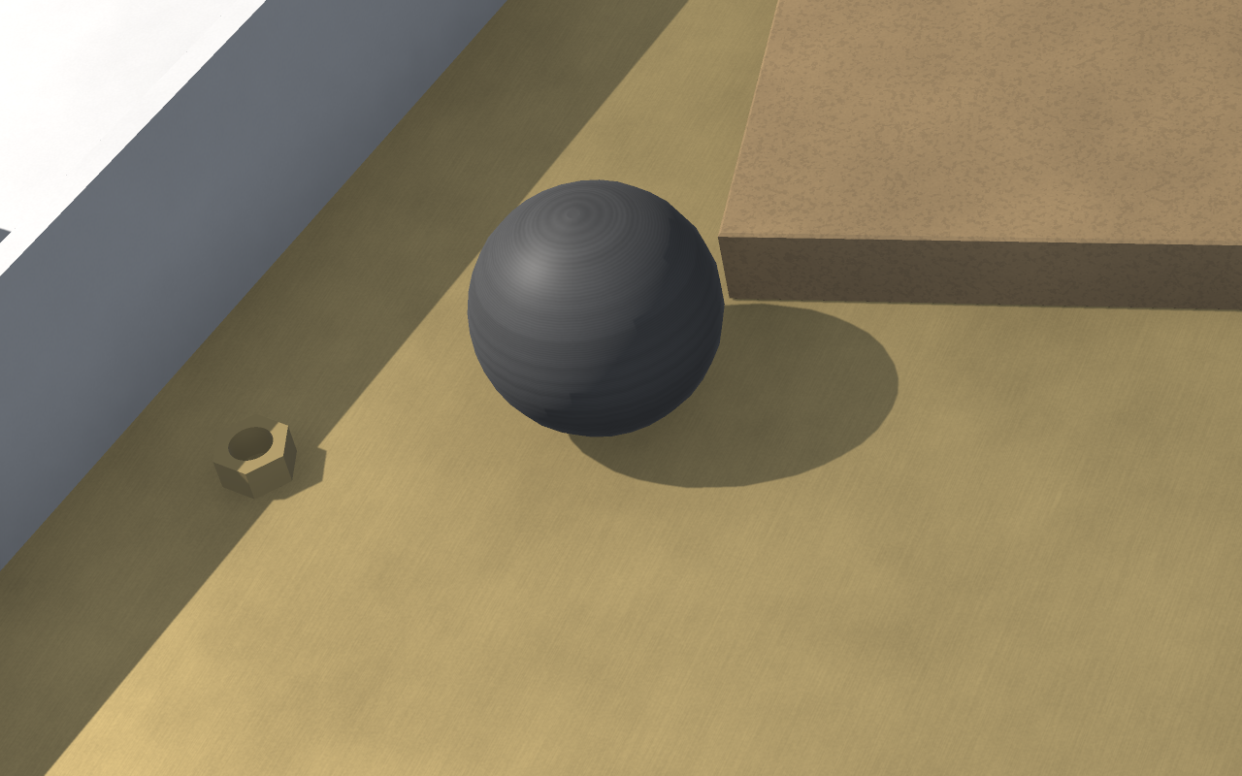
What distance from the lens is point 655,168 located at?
0.849 m

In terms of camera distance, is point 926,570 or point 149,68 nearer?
point 926,570

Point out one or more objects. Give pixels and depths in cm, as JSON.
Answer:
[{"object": "ball", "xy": [595, 308], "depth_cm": 72.9}]

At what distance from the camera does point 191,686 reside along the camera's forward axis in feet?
2.423

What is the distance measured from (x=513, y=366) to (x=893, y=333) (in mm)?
110

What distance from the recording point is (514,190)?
85.3 cm

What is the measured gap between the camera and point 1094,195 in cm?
77.5

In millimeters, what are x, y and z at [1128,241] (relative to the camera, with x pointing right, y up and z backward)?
(132, 38, -761)

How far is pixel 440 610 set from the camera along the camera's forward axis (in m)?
0.743

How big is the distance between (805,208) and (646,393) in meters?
0.082

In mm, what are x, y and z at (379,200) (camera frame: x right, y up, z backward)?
(-71, 55, -859)

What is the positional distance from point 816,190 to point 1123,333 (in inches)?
3.58

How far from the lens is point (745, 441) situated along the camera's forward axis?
0.767 m

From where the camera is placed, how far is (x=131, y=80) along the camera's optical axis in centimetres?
91.5

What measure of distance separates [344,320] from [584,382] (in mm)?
114

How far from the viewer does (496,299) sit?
2.430 feet

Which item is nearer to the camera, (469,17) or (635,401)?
(635,401)

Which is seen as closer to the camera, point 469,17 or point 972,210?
point 972,210
